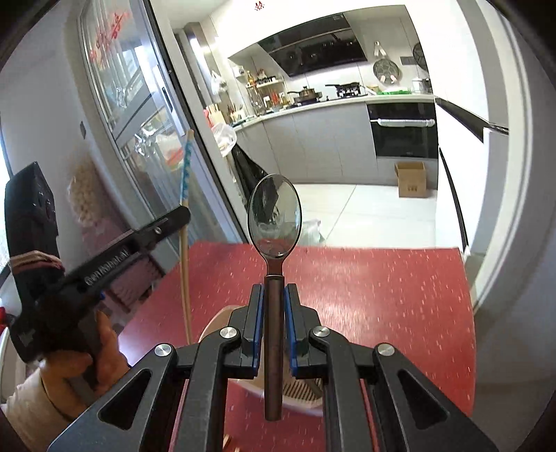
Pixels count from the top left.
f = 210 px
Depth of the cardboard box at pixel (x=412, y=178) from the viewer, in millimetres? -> Estimated at 1262 millimetres.
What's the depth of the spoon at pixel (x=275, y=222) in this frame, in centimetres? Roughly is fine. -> 13 centimetres.
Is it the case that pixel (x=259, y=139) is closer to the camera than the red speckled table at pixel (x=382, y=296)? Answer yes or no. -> no
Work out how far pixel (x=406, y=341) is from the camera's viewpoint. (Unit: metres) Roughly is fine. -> Pixel (x=406, y=341) sits about 0.24 metres away.
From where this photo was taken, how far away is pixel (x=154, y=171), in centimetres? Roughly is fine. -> The depth is 71 centimetres.
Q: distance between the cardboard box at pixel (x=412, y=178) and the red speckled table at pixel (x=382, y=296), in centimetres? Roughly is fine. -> Somewhere around 136 centimetres.
